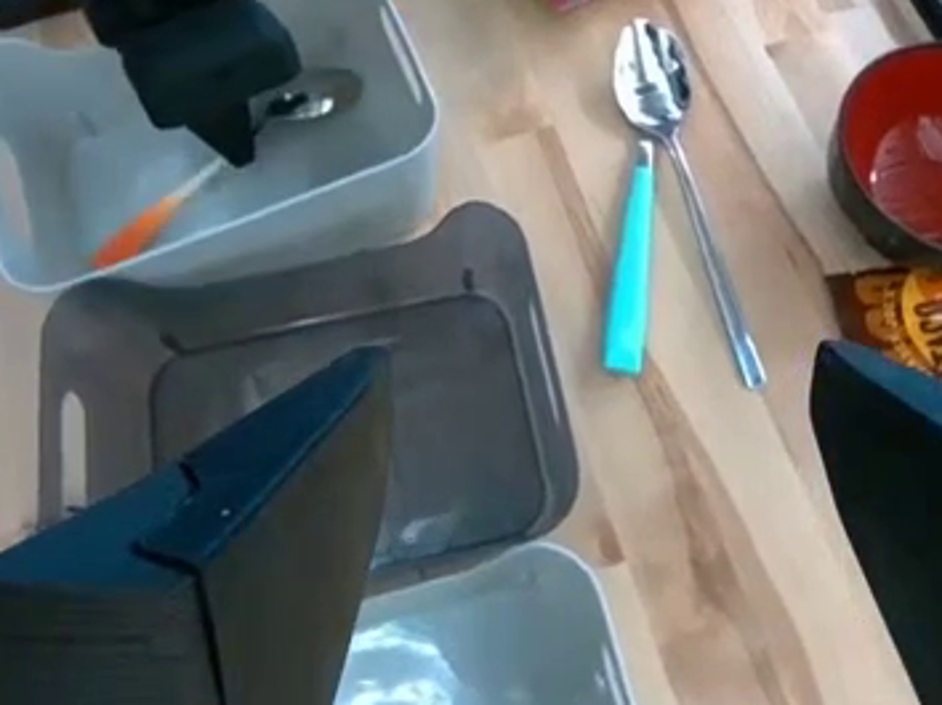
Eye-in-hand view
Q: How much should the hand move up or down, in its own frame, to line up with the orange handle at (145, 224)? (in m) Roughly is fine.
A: Down 0.09 m
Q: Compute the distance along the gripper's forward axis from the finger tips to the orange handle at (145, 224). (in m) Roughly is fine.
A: 0.32 m
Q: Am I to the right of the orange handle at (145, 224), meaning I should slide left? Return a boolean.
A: True
